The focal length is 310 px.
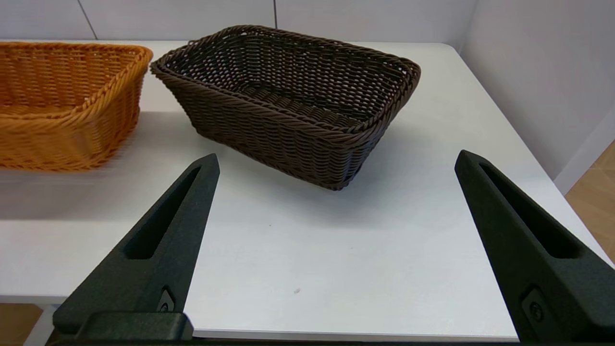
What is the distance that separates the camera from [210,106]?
355 millimetres

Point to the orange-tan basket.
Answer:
[57,96]

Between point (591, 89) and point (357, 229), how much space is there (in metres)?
0.313

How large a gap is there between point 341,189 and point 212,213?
0.460 ft

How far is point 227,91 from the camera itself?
33.2cm

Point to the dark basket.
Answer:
[288,96]

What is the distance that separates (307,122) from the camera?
29.2 cm

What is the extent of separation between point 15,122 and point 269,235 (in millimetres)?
258

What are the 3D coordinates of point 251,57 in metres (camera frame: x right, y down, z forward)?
(-0.090, -0.185, 0.487)

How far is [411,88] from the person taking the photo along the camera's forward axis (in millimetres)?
347

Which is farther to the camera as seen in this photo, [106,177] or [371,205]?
[106,177]

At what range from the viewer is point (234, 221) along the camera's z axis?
0.317 m

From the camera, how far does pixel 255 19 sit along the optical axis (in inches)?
25.56

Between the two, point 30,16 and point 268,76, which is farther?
point 30,16

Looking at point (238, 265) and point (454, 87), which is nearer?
point (238, 265)

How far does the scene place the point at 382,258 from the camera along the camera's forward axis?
28.3 centimetres

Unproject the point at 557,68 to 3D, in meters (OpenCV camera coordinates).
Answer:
(0.323, -0.137, 0.399)

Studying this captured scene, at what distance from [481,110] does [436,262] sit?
0.980 feet

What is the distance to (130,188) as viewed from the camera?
35.4cm
